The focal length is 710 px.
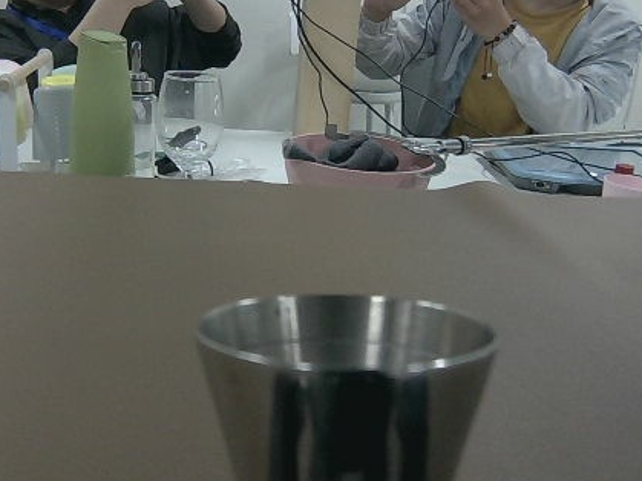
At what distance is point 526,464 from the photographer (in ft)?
1.151

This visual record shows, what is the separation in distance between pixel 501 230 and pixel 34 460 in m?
0.464

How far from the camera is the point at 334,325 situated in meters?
0.251

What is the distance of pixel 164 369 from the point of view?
39.0cm

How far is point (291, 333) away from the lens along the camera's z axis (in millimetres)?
246

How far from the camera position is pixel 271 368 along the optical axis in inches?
6.73

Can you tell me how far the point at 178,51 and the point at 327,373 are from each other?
146.3 centimetres

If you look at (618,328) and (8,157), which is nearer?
(618,328)

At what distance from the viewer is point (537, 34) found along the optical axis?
158.3cm

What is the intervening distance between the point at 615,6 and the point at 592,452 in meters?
1.413

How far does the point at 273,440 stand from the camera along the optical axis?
0.173 m

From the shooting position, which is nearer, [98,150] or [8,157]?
[98,150]

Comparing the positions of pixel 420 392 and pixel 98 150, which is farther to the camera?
pixel 98 150

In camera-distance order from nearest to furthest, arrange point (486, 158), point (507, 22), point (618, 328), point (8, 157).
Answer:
1. point (618, 328)
2. point (8, 157)
3. point (486, 158)
4. point (507, 22)

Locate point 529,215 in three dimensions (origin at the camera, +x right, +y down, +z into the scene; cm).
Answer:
(20.2, -2.5, 70.9)

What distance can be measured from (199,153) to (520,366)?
0.460 m

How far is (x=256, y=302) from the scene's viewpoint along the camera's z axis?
248 mm

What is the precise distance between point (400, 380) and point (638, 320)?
15.76 inches

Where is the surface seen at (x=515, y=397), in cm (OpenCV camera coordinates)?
(10.6, 8.6, 40.4)

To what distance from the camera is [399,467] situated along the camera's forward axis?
0.565 ft

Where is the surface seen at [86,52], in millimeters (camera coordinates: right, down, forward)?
(-240, -192, 708)

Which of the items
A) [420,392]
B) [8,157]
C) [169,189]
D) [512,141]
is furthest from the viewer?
[512,141]

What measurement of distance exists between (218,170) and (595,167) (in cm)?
62.0
